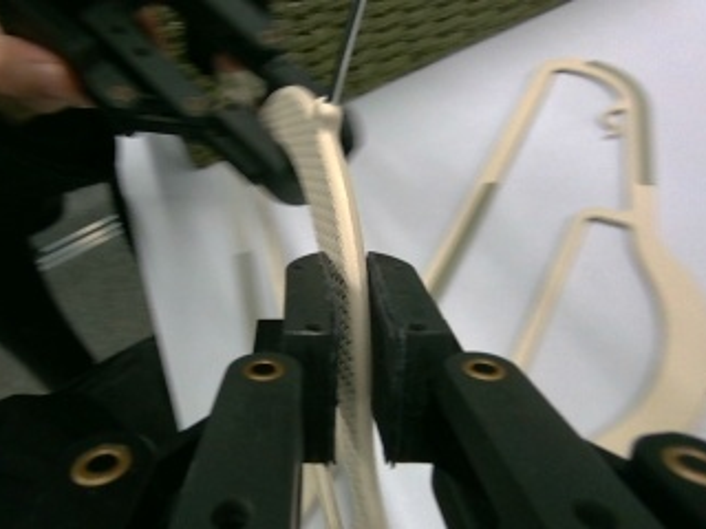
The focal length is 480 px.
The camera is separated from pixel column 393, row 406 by 8.0 cm.
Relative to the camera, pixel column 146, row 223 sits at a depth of 32.1 cm.
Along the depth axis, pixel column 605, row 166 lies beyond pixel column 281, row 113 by 13.3 cm.
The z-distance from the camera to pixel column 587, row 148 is 29.5 cm.
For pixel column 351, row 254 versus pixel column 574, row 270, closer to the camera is pixel column 351, row 254.
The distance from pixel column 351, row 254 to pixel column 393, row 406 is 3.0 cm.
